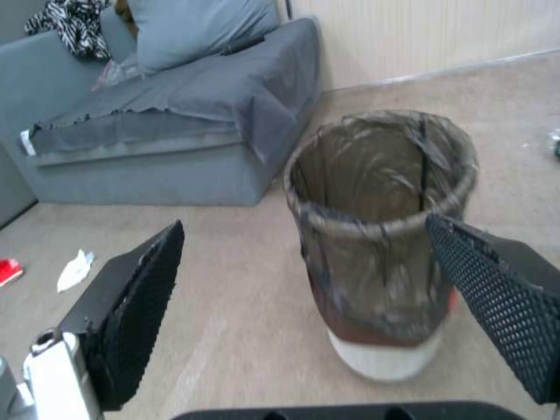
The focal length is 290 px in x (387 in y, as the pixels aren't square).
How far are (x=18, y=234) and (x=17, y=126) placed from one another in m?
0.38

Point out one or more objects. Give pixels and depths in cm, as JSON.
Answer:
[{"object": "bin", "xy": [380, 233], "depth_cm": 30.5}]

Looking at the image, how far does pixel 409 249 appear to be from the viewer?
314 millimetres

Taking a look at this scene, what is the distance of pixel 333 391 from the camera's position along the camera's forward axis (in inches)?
17.25

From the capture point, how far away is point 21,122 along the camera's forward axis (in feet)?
4.30

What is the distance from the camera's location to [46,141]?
3.687ft

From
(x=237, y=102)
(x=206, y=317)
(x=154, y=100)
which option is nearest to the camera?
(x=206, y=317)

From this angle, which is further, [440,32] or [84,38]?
[84,38]

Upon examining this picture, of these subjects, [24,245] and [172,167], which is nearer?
[172,167]

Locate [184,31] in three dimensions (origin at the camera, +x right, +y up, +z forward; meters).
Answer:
(-0.404, 0.573, 1.203)

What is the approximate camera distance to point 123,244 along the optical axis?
3.110 feet

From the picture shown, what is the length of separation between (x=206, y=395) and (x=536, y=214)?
0.67 m

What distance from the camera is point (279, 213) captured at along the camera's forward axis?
0.81m

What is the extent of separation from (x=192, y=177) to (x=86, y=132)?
0.41m

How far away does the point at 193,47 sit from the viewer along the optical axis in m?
1.21

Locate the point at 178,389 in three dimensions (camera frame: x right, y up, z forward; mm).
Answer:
(-176, -229, 495)

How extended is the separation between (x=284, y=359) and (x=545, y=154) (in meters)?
0.71

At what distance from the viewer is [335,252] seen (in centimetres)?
34.3
